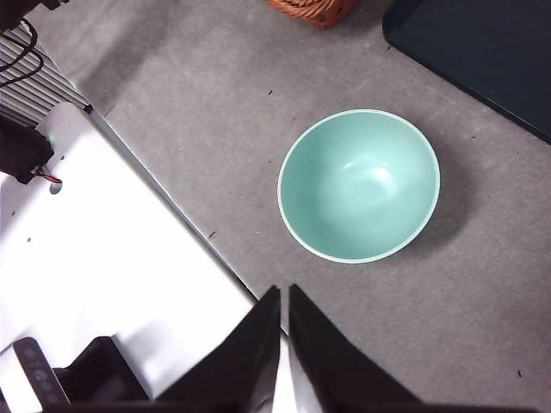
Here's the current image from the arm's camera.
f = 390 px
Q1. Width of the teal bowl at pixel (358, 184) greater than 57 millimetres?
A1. yes

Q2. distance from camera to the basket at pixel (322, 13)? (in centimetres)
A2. 35.3 centimetres

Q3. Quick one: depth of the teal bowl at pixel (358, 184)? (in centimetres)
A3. 33.5 centimetres

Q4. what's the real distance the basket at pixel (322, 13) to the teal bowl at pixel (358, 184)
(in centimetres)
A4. 16.0 centimetres

